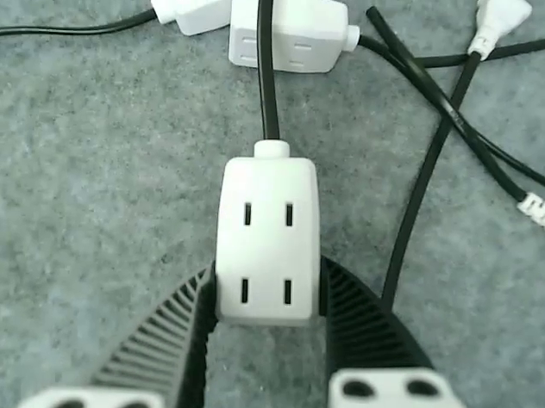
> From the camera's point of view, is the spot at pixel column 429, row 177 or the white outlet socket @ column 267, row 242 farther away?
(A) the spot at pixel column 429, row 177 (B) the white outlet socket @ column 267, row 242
A
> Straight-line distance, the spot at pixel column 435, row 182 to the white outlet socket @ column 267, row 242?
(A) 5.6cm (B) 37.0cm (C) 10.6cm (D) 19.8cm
C
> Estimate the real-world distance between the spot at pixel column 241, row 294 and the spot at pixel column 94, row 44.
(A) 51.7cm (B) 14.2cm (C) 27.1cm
B
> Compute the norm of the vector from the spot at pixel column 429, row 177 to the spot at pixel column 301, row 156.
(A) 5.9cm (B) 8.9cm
A
